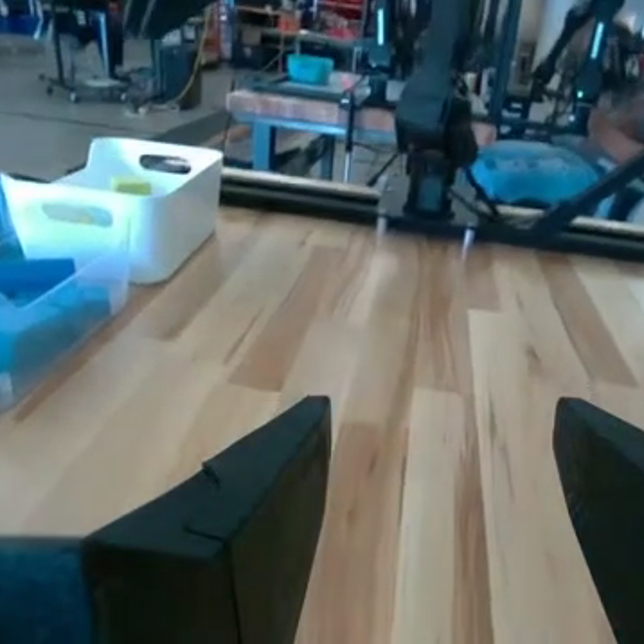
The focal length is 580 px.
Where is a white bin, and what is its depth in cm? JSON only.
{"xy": [169, 218], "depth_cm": 49.3}
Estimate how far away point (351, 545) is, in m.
0.274
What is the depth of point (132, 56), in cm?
439.0
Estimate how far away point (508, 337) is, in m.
0.496
